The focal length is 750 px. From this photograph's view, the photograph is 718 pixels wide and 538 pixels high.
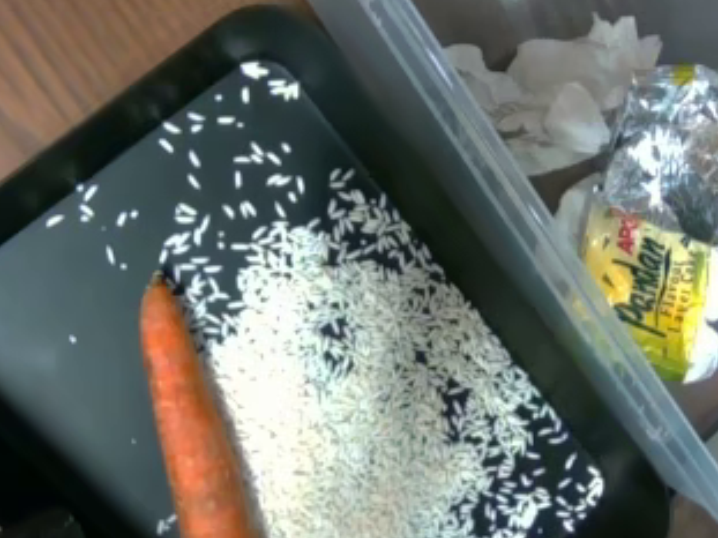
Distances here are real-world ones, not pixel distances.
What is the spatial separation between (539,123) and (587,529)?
18.8 cm

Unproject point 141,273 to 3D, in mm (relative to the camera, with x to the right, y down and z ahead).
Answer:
(-81, 2, 292)

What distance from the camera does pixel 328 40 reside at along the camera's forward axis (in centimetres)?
29.1

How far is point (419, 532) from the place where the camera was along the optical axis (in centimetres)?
31.9

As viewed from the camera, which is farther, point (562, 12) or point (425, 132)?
point (562, 12)

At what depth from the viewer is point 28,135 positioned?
286 millimetres

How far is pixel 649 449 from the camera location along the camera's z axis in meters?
0.290

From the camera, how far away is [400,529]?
0.317m

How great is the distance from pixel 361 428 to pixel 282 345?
0.048 metres

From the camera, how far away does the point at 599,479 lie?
0.336 metres

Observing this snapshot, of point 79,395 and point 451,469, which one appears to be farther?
point 451,469

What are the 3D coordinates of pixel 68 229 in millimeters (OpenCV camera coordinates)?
(-106, -14, 287)

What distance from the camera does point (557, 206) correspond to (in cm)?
32.2

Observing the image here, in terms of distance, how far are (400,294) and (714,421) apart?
0.558ft

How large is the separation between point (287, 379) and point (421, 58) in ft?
0.470

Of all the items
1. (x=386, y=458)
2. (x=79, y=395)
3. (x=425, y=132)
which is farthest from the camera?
(x=386, y=458)

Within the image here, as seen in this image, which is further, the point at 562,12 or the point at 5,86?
the point at 562,12

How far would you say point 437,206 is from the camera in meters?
0.307

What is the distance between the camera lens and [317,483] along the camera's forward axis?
12.14 inches

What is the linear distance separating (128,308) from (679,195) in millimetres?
214

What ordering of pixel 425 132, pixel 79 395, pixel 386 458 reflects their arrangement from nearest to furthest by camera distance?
pixel 425 132, pixel 79 395, pixel 386 458

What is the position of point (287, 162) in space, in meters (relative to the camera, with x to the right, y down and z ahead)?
(-0.027, -0.042, 0.301)

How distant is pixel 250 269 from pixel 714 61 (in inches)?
8.09
